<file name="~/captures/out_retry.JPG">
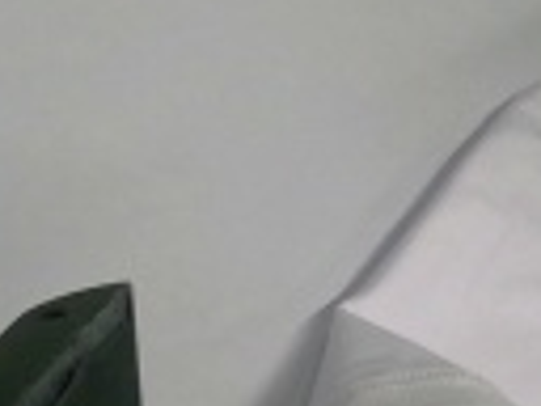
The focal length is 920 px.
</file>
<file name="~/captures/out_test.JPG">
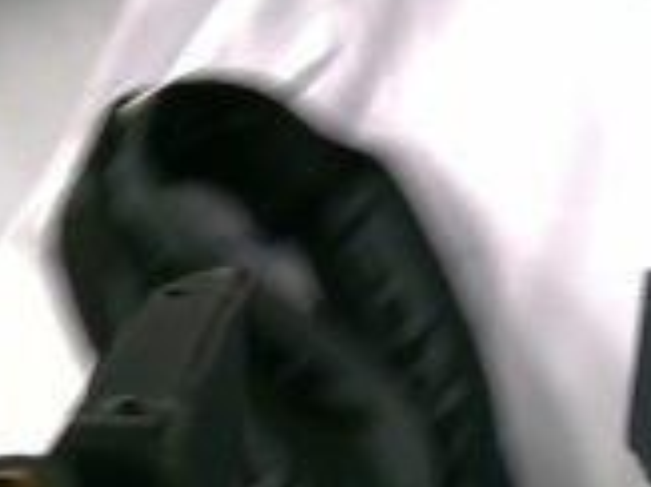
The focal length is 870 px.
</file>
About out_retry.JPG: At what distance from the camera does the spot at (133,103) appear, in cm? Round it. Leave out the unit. 23
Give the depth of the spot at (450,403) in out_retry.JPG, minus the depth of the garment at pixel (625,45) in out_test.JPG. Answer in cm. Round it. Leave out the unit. -5
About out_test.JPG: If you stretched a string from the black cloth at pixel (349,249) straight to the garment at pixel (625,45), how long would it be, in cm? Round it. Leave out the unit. 8
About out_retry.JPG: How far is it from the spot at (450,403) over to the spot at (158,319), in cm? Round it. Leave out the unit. 6
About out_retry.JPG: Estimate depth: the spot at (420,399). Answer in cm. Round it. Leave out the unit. 16
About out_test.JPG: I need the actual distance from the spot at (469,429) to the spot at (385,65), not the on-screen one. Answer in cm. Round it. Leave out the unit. 11
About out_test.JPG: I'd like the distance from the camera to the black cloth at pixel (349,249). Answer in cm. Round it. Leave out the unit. 18
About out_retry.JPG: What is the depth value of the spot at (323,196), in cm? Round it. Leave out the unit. 23
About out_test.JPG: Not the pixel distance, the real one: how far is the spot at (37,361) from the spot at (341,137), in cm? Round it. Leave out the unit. 11
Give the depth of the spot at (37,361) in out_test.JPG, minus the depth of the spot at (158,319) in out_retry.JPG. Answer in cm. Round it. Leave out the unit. 5
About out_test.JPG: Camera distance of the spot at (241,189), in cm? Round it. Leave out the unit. 19
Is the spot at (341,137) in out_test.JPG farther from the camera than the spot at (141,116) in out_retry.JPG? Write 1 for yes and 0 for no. 0
